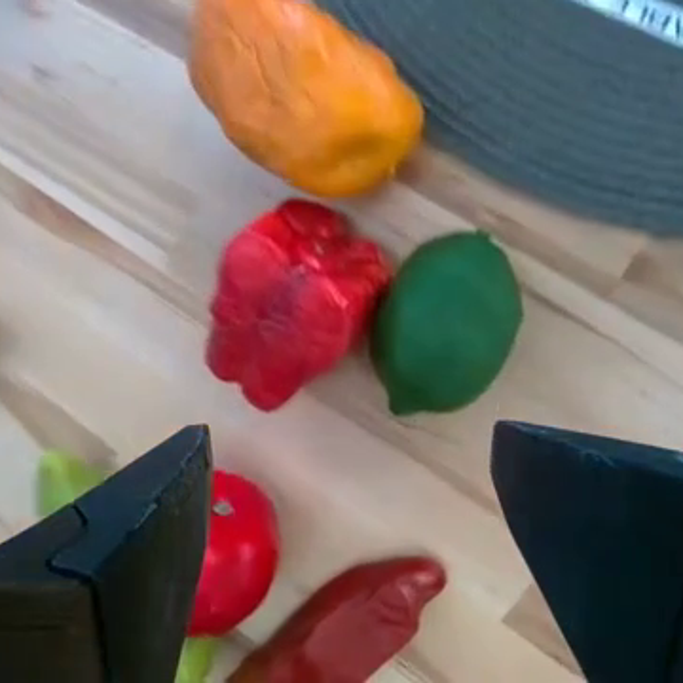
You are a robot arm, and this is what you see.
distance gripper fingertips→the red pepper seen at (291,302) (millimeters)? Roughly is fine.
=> 104 mm
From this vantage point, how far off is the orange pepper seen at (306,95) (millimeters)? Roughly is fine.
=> 202 mm
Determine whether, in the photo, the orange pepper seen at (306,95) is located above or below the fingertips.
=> Above
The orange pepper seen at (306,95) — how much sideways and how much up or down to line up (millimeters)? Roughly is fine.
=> Left 8 mm, up 61 mm
